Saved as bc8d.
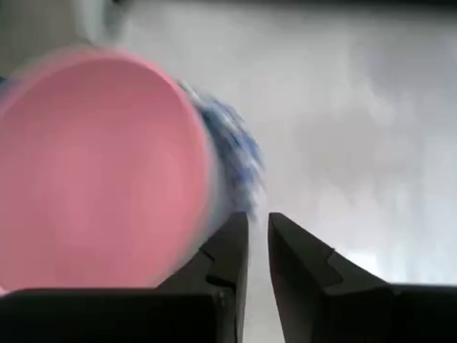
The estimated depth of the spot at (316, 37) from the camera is 408 millimetres.
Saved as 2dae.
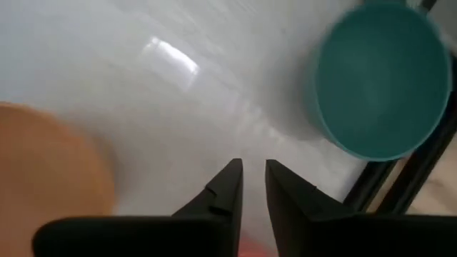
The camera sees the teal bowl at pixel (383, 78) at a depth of 283 millimetres.
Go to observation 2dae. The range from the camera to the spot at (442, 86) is 247 millimetres.
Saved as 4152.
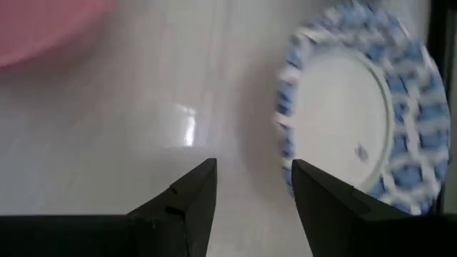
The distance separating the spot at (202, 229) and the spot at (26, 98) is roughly 165 millimetres.
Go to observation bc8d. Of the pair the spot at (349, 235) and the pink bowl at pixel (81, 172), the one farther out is the spot at (349, 235).
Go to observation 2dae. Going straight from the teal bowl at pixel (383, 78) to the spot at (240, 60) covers 179 millimetres.
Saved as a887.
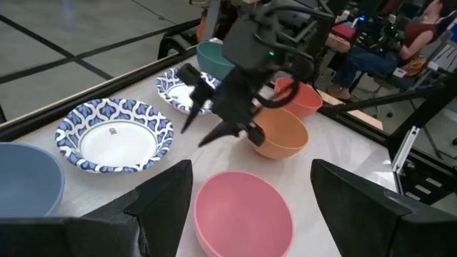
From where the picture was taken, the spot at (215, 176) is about 349 millimetres away.
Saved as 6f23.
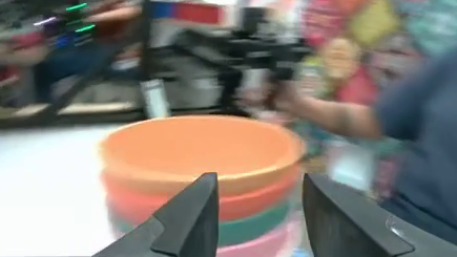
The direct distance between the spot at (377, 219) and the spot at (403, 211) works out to 638 millimetres.
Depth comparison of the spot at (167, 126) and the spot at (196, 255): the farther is the spot at (167, 126).
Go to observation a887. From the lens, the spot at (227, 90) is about 327 millimetres away.
